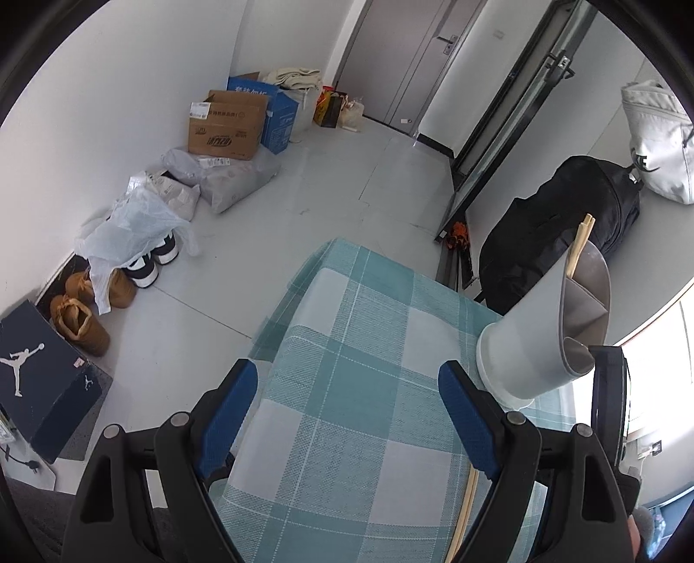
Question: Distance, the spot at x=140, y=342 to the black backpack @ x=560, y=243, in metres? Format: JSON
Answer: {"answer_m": 0.936}

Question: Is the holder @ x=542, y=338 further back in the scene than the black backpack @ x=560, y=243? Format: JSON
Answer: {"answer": false}

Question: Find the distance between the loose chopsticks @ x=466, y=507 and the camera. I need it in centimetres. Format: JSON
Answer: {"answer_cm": 16.6}

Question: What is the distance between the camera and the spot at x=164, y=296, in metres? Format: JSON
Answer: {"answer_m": 0.593}

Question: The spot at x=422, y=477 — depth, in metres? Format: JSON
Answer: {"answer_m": 0.179}

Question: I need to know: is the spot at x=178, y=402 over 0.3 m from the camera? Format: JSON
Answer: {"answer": true}

